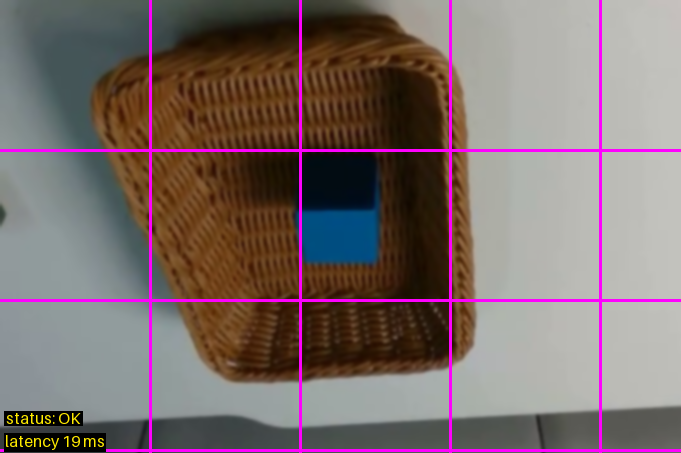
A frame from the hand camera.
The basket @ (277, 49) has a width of 19.9 cm.
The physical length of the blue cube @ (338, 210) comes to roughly 7.2 cm.
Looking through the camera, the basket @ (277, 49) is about 39.6 cm away.
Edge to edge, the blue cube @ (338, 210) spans 5.0 cm.
